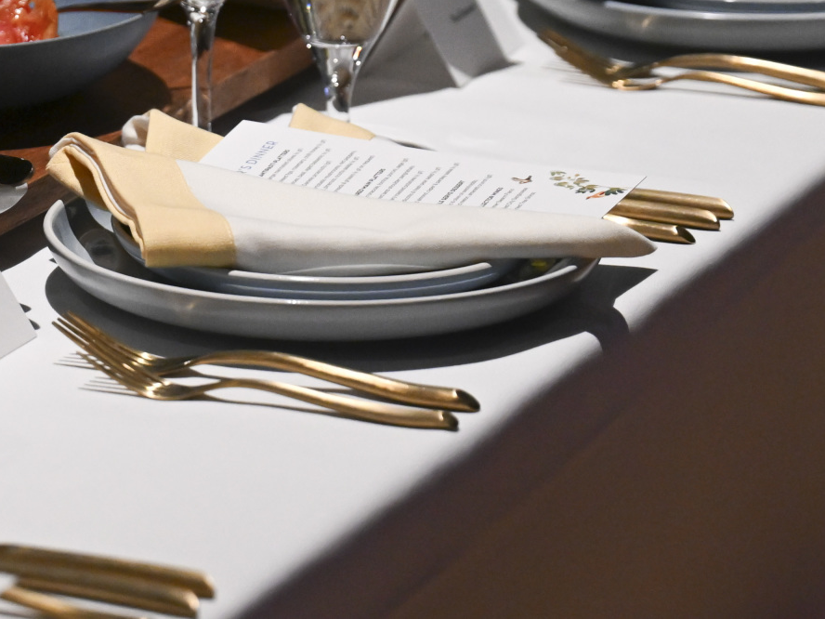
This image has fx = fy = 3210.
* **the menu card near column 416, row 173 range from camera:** 1.7 m.
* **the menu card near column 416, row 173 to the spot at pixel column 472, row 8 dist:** 0.4 m.
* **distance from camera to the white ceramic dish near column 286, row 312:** 1.6 m.
